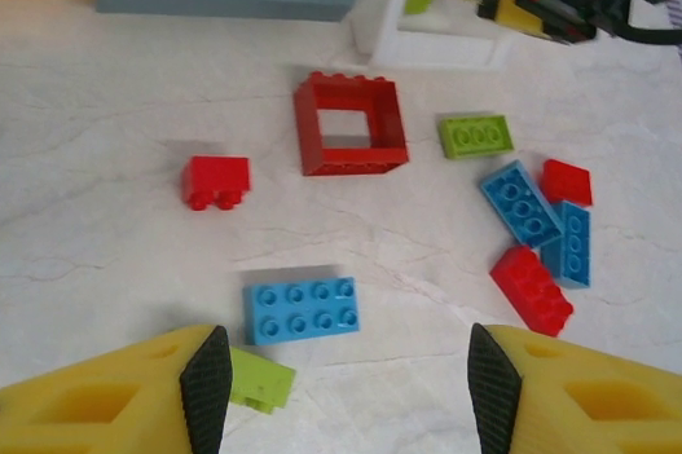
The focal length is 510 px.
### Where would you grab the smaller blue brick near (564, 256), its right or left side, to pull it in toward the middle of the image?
Left.

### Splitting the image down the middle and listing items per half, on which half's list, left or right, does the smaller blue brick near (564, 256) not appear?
Left.

